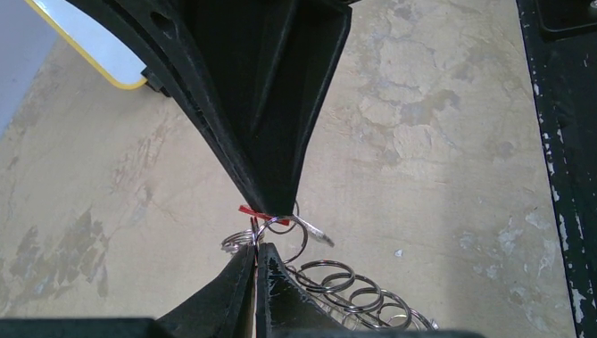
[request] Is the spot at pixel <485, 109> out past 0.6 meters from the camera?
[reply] No
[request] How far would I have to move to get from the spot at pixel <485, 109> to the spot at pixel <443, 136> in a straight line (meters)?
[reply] It comes to 0.038 meters.
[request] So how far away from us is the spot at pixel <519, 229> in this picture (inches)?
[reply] The spot at pixel <519, 229> sits about 10.0 inches away.
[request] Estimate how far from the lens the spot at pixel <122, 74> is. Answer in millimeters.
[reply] Close to 439 millimeters.
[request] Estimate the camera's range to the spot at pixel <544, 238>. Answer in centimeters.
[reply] Close to 24.6 centimeters.
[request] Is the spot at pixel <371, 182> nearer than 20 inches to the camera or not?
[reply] Yes
